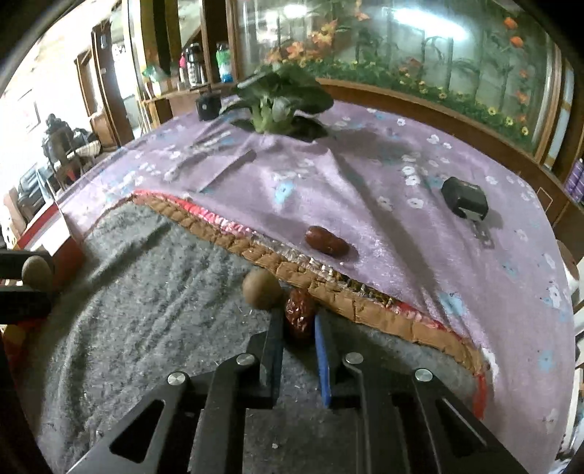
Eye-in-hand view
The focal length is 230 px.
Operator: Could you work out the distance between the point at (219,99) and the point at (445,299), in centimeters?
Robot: About 53.9 centimeters.
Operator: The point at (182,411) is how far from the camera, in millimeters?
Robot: About 52 millimeters.
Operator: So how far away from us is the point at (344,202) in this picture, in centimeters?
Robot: About 16.6 centimeters.
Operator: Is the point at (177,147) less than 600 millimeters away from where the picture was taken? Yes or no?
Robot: Yes.
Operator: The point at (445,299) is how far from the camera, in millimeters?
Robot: About 134 millimeters.
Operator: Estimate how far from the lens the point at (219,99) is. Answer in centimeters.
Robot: About 38.9 centimeters.
